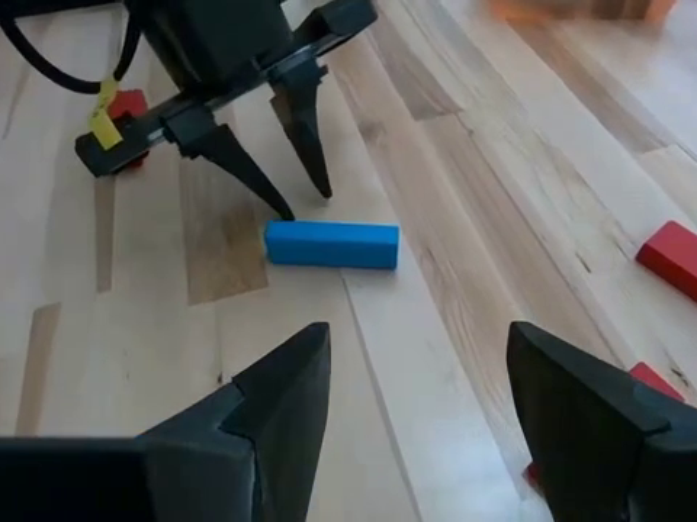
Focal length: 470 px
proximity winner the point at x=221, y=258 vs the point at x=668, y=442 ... the point at x=668, y=442
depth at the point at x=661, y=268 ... 25.9 centimetres
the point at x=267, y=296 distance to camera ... 27.3 centimetres
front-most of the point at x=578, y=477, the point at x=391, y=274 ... the point at x=578, y=477
